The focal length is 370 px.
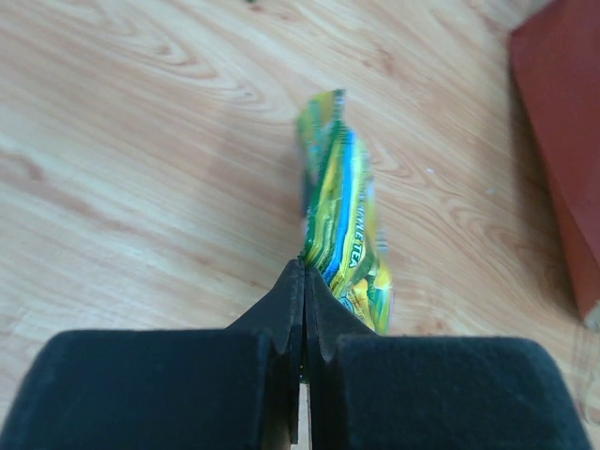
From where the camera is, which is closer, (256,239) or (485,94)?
(256,239)

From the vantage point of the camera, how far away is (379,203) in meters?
0.287

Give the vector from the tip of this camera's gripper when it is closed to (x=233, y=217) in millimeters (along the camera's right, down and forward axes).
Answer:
(-48, -26, 100)

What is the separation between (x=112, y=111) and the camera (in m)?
0.232

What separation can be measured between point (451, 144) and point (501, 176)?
0.194 feet

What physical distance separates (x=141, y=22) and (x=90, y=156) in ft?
0.326

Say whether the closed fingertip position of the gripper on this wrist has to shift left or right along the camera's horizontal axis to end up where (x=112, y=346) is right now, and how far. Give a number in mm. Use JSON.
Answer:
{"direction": "left", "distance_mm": 17}

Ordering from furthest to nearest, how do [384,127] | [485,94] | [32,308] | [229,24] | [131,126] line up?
[485,94] → [384,127] → [229,24] → [131,126] → [32,308]

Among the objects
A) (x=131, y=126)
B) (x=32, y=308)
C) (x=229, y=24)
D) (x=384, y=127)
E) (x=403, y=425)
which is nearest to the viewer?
(x=403, y=425)

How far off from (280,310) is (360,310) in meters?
0.070

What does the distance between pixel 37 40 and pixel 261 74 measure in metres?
0.140

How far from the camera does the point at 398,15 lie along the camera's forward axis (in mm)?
316

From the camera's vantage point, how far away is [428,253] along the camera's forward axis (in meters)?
0.296

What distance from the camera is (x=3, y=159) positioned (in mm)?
211

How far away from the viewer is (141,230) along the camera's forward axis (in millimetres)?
230

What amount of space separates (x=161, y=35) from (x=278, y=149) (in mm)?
111

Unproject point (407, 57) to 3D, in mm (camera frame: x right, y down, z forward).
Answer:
(87, -147, 313)

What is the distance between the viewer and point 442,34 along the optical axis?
0.329 metres

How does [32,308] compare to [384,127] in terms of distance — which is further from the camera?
[384,127]

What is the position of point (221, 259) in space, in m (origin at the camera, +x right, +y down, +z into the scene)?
(-0.056, 0.020, 0.244)

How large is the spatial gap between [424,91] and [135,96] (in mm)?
229

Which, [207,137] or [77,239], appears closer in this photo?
[77,239]

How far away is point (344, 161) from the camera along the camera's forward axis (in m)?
0.158

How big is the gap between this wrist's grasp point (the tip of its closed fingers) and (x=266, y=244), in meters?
0.109

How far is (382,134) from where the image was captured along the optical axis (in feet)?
0.970

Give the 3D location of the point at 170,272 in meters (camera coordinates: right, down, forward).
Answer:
(-0.086, 0.028, 0.232)

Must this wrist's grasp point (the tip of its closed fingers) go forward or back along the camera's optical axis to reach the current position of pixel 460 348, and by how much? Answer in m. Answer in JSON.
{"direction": "back", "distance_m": 0.115}
